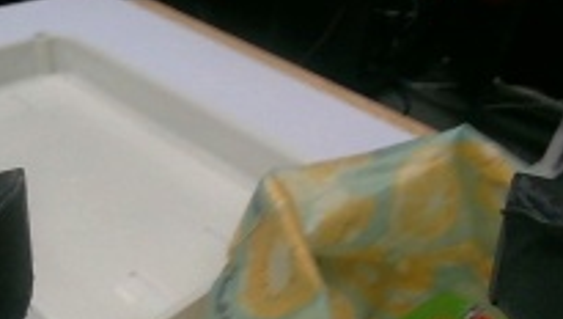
Q: Check if point (446,45) is closer to camera than point (325,248). Yes or no?
A: No.
Q: how far past point (243,28) is point (424,103), depth-wise
A: 1.1 ft.
Q: Range to point (512,94)?
A: 7.3 ft.
Q: distance camera point (487,75)
A: 6.8 ft.
Q: i need the depth for point (152,257)
A: 1.2 ft.
